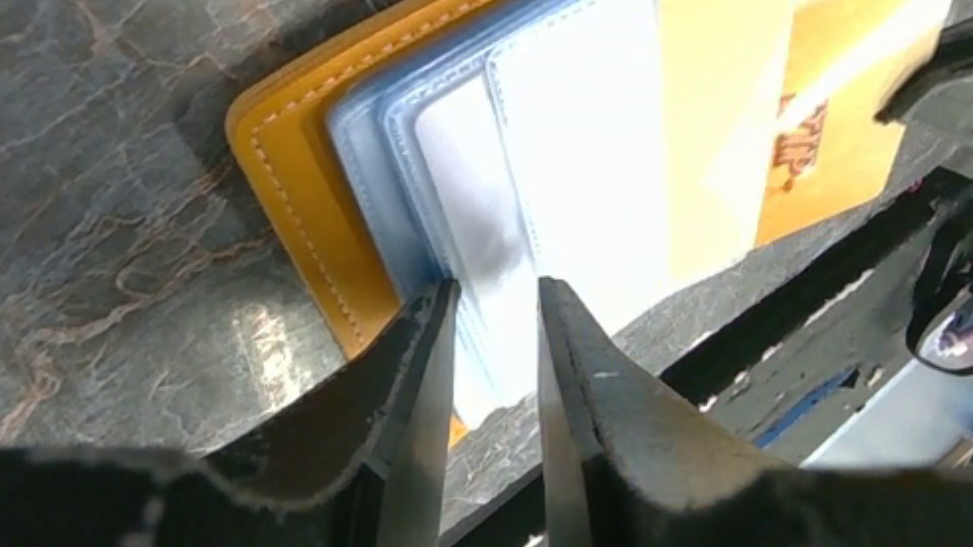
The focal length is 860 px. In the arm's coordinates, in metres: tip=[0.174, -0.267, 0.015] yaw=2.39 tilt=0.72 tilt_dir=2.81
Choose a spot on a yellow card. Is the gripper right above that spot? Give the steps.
Yellow card: pixel (855, 28)
Where the gripper would land: (489, 295)
Error right in the image ≈ 0.064 m
Error up in the image ≈ 0.040 m
Image right, in the arm's axes = (cos(yaw), sin(yaw)) = (cos(2.39), sin(2.39)) = (-0.731, 0.683)
Image up, in the arm's axes = (-sin(yaw), cos(yaw)) = (-0.683, -0.731)
Move = error right × image right + error up × image up = 0.064 × (-0.731, 0.683) + 0.040 × (-0.683, -0.731) = (-0.074, 0.014) m
Goal = tip + move = (0.174, -0.267) + (-0.074, 0.014) = (0.100, -0.253) m
Length of the move = √((-0.074)² + 0.014²) = 0.075 m
Lined up (within 0.02 m)? 0.075 ≥ 0.02, so no
